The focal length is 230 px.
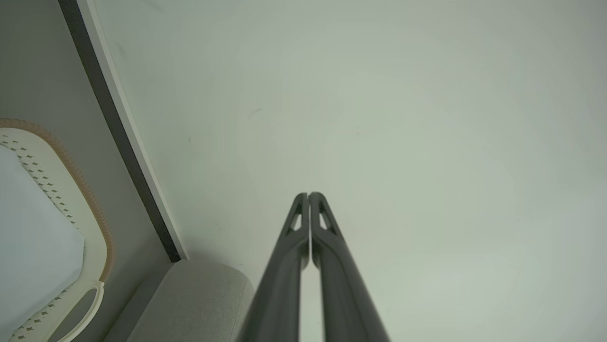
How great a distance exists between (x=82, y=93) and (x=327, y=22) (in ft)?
1.824

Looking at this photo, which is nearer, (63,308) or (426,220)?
(63,308)

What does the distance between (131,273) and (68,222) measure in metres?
0.346

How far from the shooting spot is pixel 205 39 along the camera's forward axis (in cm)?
46.1

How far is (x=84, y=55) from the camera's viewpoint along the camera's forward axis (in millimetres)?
478

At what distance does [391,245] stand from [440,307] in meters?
0.470

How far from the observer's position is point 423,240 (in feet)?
2.459

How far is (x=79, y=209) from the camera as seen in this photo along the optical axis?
37.6cm

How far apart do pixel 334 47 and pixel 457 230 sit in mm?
656

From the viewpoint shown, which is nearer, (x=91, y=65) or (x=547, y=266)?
(x=91, y=65)

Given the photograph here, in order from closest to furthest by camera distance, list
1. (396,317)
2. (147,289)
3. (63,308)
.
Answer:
(63,308) → (147,289) → (396,317)

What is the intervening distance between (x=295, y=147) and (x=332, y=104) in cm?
13.8

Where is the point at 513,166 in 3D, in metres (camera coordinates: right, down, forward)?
(0.558, -0.038, 0.589)

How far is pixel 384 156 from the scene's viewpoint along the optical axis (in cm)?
59.1

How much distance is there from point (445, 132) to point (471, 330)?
1.073 m

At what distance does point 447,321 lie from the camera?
1018 millimetres

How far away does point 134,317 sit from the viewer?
1.806 feet

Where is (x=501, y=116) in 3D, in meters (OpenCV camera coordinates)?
(0.466, -0.153, 0.522)

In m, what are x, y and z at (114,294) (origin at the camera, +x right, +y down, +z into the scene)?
(-0.499, 0.299, 0.592)

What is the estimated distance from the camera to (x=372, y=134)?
1.840 feet

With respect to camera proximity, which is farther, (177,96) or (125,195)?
(125,195)

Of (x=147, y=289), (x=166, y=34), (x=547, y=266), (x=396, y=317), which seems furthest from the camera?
(x=396, y=317)

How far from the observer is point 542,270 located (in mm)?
802
